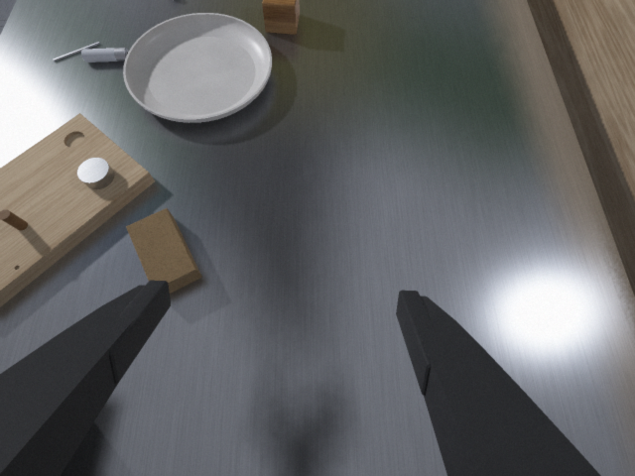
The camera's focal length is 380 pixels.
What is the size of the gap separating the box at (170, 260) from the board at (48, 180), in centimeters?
~3 centimetres

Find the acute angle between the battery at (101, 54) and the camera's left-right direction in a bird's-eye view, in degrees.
~4°

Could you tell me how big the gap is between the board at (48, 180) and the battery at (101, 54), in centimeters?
~9 centimetres

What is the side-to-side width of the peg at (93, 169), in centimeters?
~3 centimetres

